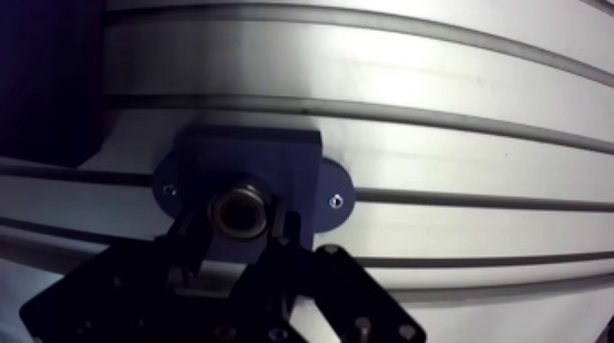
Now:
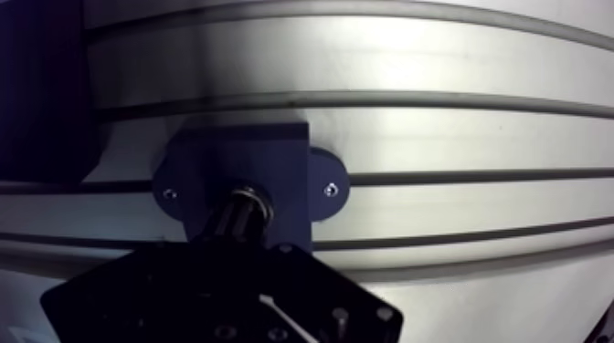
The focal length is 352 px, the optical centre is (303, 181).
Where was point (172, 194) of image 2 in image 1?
[172, 191]
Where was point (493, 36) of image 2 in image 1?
[506, 63]
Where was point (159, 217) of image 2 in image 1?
[154, 215]
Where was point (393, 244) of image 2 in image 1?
[390, 264]
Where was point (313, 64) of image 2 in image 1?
[331, 73]
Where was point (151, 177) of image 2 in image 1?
[152, 171]
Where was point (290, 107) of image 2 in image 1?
[303, 114]
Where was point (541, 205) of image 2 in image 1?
[538, 235]
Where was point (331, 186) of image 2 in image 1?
[336, 198]
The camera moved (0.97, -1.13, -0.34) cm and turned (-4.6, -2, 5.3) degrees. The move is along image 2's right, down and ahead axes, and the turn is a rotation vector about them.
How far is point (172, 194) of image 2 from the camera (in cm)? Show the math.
In image 1: (172, 191)
Lens distortion: too large to triangulate
Depth by eye ≈ 20.3 cm
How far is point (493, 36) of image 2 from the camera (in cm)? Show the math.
In image 1: (506, 63)
Lens distortion: too large to triangulate
Depth by eye ≈ 16.3 cm
